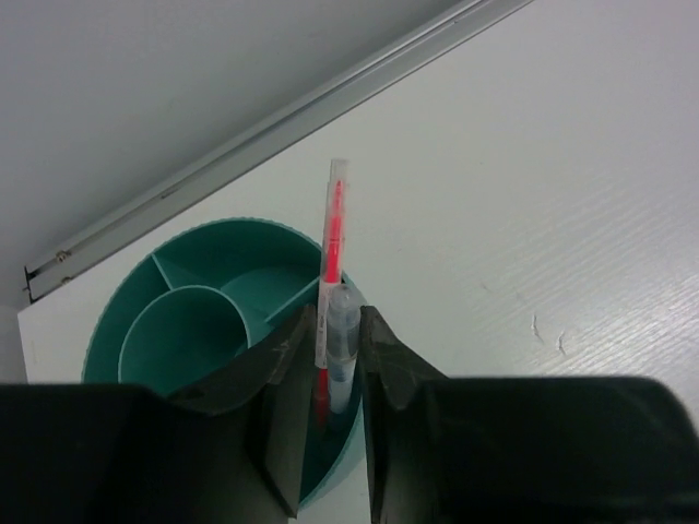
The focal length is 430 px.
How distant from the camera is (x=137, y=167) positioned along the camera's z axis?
386 mm

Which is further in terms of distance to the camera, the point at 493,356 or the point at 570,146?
the point at 570,146

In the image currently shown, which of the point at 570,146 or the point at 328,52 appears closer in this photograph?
the point at 570,146

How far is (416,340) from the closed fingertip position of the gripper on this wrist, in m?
0.14

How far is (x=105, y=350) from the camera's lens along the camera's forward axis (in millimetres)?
219

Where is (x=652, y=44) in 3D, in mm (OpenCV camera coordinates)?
(211, -158, 297)

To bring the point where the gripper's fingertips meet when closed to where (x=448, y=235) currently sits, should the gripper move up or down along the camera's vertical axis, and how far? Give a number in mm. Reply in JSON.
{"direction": "up", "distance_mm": 38}

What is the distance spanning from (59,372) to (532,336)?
348 mm

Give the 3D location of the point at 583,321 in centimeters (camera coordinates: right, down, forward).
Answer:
(13.7, 3.2, 25.1)

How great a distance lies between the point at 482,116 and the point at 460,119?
0.052 ft

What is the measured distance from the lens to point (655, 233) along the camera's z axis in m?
0.26

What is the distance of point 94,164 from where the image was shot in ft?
1.20

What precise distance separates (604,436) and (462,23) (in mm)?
411

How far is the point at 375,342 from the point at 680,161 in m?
0.27

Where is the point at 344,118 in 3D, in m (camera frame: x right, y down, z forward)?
(-0.006, -0.120, 0.342)

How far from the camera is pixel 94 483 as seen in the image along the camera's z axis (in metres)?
0.03

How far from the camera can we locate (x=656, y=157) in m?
0.27

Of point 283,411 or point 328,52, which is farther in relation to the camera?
point 328,52

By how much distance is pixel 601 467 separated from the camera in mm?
30

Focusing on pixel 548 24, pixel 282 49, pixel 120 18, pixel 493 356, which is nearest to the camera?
pixel 493 356

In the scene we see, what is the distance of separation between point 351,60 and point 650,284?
1.011 ft

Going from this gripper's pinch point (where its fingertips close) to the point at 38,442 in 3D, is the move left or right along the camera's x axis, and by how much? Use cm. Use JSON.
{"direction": "left", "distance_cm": 1.8}

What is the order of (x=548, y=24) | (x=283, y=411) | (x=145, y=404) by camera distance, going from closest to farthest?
(x=145, y=404)
(x=283, y=411)
(x=548, y=24)

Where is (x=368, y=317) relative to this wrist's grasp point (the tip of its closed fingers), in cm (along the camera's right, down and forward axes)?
(1.1, -0.1, -1.7)

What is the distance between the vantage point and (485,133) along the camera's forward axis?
1.008 ft

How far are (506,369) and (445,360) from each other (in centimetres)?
3.6

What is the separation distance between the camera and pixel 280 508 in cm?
9.7
